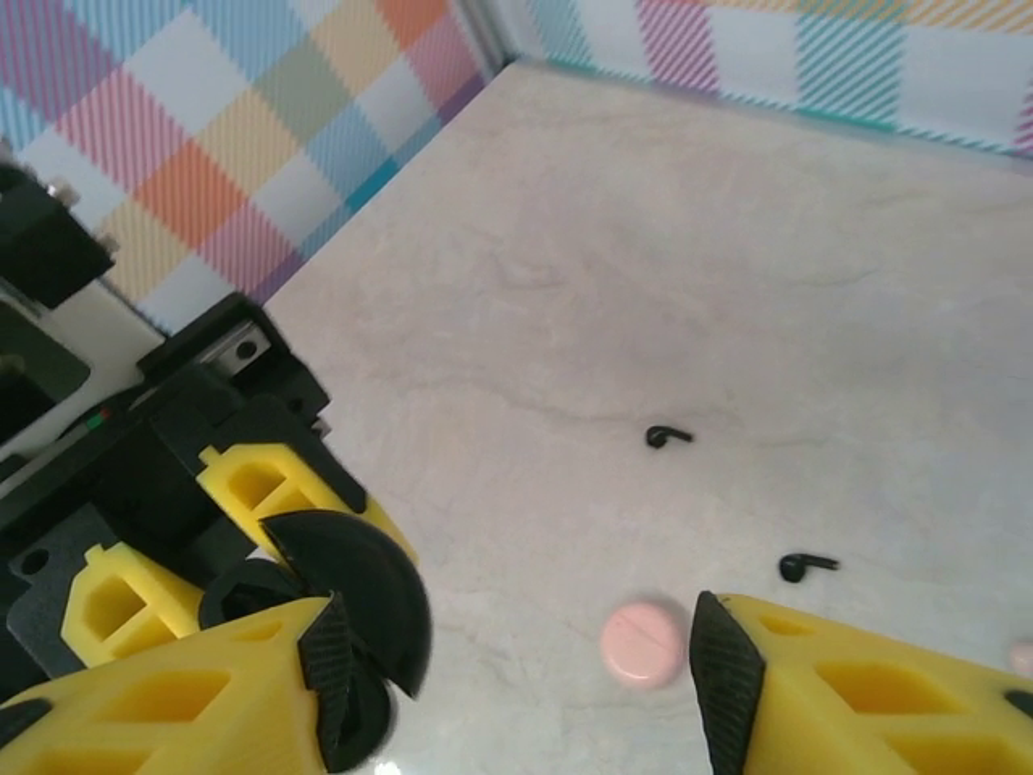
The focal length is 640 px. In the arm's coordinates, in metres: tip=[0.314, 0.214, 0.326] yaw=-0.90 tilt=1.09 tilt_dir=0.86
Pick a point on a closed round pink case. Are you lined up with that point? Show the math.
Closed round pink case: pixel (644, 641)
Where the gripper would land if it went straight down: (726, 765)
Offset right in the picture ~ -0.032 m
Offset up in the picture ~ 0.062 m
Picture right, in the arm's axes = (cos(yaw), sin(yaw)) = (cos(-0.90), sin(-0.90)) = (0.622, -0.783)
Picture up, in the arm's axes = (-sin(yaw), cos(yaw)) = (0.783, 0.622)
Move = offset right * picture right + offset up * picture up = -0.032 * (0.622, -0.783) + 0.062 * (0.783, 0.622) = (0.029, 0.064) m
Target = tip + move = (0.314, 0.214) + (0.029, 0.064) = (0.343, 0.278) m
Length of the move = sqrt(0.029**2 + 0.064**2) = 0.070 m
Lined up (within 0.02 m)? 0.070 >= 0.02, so no
